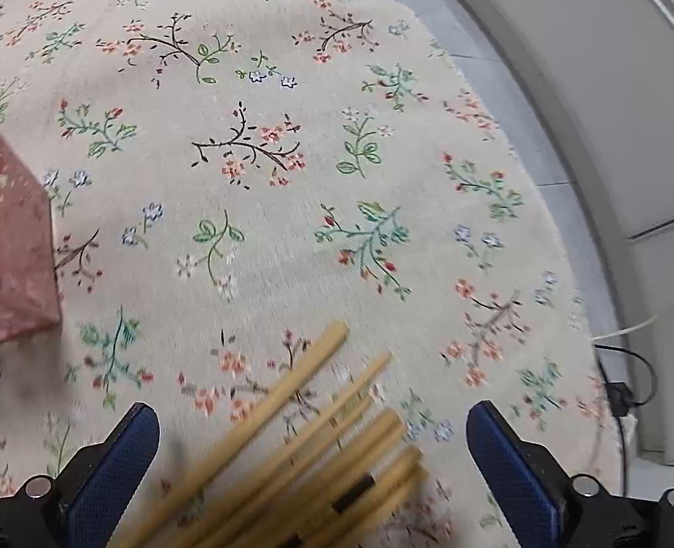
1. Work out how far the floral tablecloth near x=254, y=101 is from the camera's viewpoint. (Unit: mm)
The camera is 186 mm from the floral tablecloth near x=254, y=101.
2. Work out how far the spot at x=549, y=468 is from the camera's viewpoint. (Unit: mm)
The camera is 71 mm from the spot at x=549, y=468.
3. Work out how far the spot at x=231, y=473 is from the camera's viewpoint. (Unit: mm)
The camera is 139 mm from the spot at x=231, y=473.
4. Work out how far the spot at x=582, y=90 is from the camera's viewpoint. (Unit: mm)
The camera is 522 mm from the spot at x=582, y=90.
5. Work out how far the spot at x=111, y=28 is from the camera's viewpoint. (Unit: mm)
The camera is 170 mm from the spot at x=111, y=28.
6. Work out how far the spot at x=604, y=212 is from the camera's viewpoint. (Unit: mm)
The camera is 566 mm from the spot at x=604, y=212.
